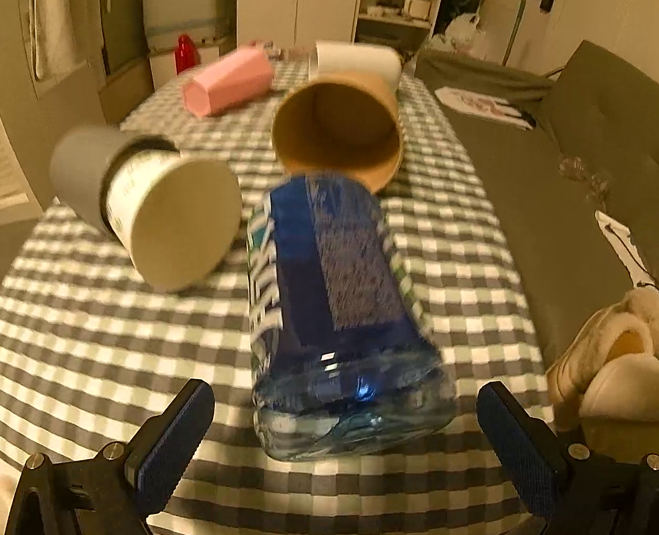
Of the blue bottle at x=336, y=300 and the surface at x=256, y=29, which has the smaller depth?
The blue bottle at x=336, y=300
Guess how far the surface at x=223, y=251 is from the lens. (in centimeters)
18.3 centimeters
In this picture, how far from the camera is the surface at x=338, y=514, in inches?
4.1 inches
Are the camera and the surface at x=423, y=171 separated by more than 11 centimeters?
Yes
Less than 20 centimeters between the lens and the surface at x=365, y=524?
Yes
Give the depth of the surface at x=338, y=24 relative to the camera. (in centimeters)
151.3 centimeters
